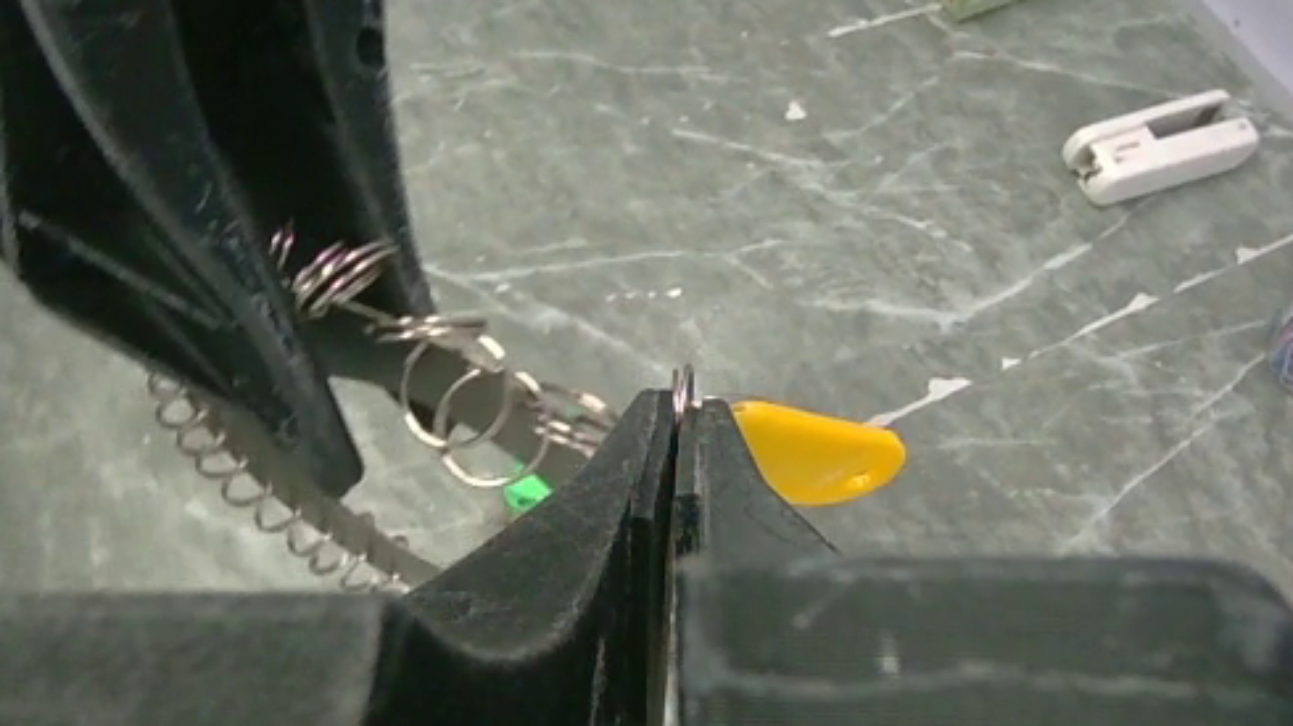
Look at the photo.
Length of the straight line joining the white stapler at pixel (x=1170, y=143) and the yellow key at pixel (x=819, y=460)? Roughly is fine. Spell it out.
Answer:
Four hundred fifty-four millimetres
Longest side of the white stapler — how long? Roughly is fine. Spell it out.
Answer:
One hundred one millimetres
how wide the white stapler is? Roughly is fine. Spell it out.
Answer:
Forty-three millimetres
Please report the distance between the lens and the white stapler. Roughly is fine. Spell it out.
Answer:
Five hundred forty-seven millimetres
